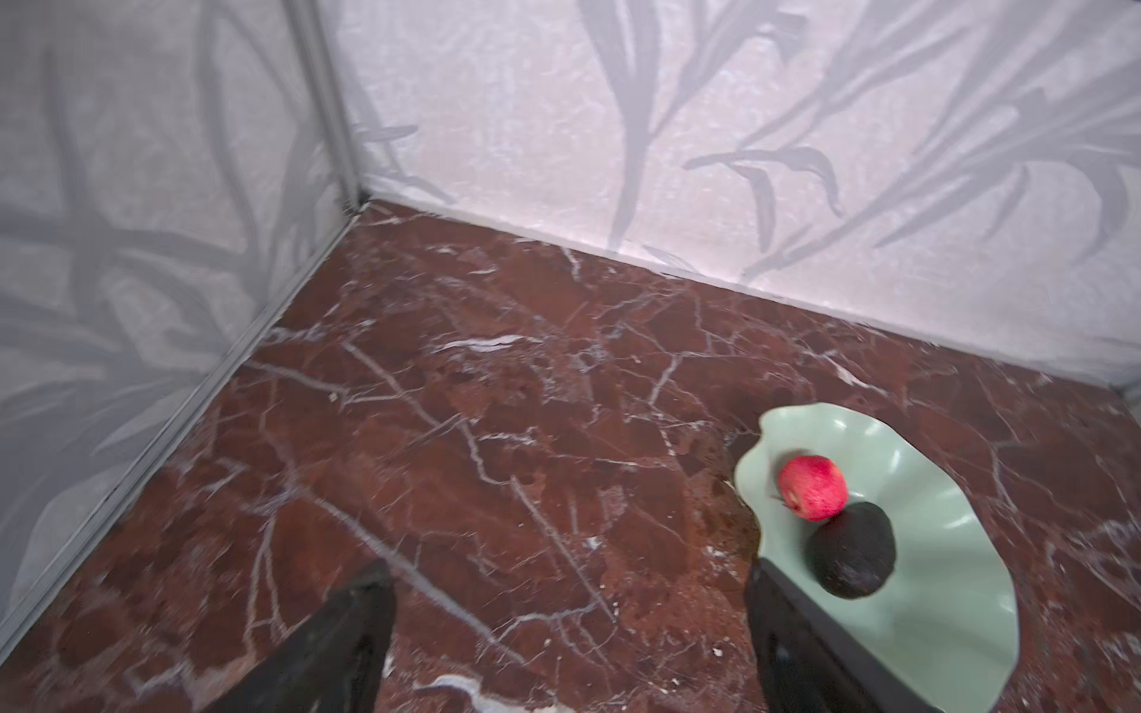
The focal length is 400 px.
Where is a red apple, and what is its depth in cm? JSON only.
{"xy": [812, 486], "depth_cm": 35.8}
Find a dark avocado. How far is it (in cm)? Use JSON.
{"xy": [850, 550], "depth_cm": 32.9}
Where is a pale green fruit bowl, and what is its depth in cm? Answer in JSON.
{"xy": [963, 556], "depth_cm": 35.0}
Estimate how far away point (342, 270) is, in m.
0.483
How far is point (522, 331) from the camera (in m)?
0.474
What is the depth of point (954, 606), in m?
0.338
